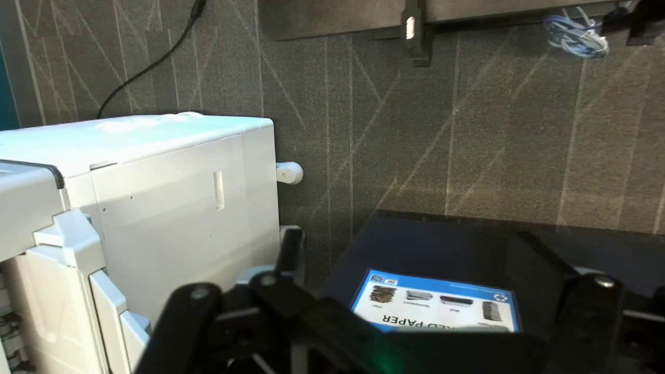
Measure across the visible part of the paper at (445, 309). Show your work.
Actual size ≈ 28.0 cm
Endpoints: (356, 297), (517, 320)
Apparent size = √((517 − 356)² + (320 − 297)²) = 163 px
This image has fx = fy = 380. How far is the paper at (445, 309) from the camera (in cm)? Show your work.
Distance = focal length × actual size / apparent size = 380 × 28.0 / 163 = 65.3 cm
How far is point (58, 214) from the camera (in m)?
0.589
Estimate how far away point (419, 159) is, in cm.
117.0
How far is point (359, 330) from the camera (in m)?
0.087
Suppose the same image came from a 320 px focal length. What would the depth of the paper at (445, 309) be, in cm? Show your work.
Distance = focal length × actual size / apparent size = 320 × 28.0 / 163 = 55.0 cm
